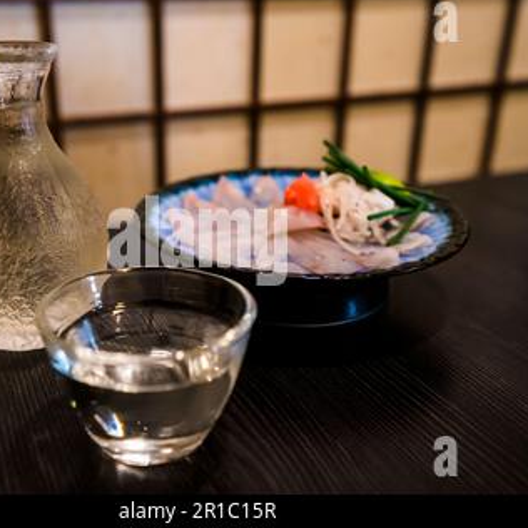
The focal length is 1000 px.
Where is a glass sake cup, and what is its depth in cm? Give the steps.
Pixel: (147, 356)
Edge pixels: (49, 355), (243, 356)
Span in the image = sqrt((243 - 49)^2 + (356 - 355)^2) = 194 px
True span: about 8.0 cm
Depth = focal length * true span / span in the image = 1000 * 8.0 / 194 = 41.2 cm
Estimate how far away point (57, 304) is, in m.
0.438
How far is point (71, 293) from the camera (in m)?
0.448
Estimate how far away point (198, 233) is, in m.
0.526
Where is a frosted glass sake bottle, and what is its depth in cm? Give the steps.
Pixel: (10, 203)
Edge pixels: (10, 42), (14, 350)
Span in the image = sqrt((14 - 10)^2 + (350 - 42)^2) = 308 px
True span: about 14.4 cm
Depth = focal length * true span / span in the image = 1000 * 14.4 / 308 = 46.8 cm
